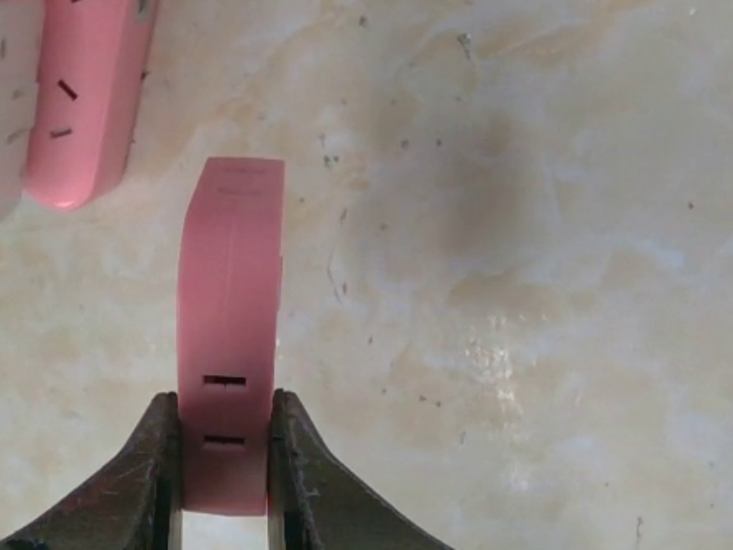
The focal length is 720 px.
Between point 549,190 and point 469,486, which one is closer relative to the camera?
point 549,190

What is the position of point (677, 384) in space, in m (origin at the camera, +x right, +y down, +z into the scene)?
(0.084, 0.030, 0.211)

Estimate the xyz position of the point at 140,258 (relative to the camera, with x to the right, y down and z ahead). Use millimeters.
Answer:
(-84, -6, 260)

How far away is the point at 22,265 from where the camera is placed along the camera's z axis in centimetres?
28.0

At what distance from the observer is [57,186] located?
223 millimetres

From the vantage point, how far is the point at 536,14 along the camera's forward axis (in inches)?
7.93

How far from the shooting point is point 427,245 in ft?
0.736

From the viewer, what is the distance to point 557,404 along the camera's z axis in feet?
0.732

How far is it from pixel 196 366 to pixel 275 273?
0.79 inches

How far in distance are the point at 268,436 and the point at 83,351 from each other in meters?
0.183

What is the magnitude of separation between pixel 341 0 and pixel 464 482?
15.5 centimetres

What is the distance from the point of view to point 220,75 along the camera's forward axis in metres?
0.234

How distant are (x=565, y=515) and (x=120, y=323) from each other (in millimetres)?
171

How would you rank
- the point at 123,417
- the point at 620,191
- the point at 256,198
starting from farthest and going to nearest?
1. the point at 123,417
2. the point at 620,191
3. the point at 256,198

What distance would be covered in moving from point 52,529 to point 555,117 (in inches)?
6.75

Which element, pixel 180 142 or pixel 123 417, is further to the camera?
pixel 123 417

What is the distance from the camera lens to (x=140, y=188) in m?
0.253

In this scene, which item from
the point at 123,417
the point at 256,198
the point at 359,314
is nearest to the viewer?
the point at 256,198

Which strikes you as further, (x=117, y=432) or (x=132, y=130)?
(x=117, y=432)

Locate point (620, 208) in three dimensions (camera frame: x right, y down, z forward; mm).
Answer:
(67, -18, 206)

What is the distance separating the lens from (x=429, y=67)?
213 mm

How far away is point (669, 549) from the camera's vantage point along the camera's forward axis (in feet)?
0.728

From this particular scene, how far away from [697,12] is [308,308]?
134 millimetres
